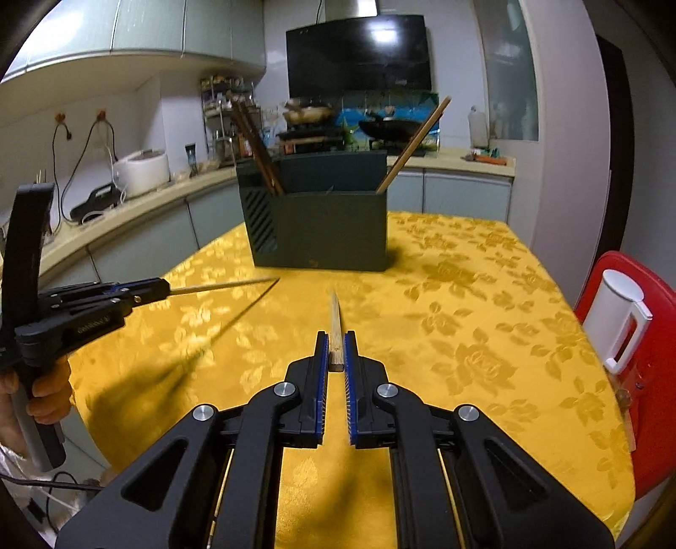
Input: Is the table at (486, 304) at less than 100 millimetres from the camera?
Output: no
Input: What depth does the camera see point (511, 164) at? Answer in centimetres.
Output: 82.1 centimetres
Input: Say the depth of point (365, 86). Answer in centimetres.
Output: 117.0 centimetres
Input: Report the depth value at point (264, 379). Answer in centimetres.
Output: 21.4 centimetres
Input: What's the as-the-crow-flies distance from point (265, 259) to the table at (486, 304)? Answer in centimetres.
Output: 32.3 centimetres
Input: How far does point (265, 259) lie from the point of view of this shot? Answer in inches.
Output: 15.7 inches
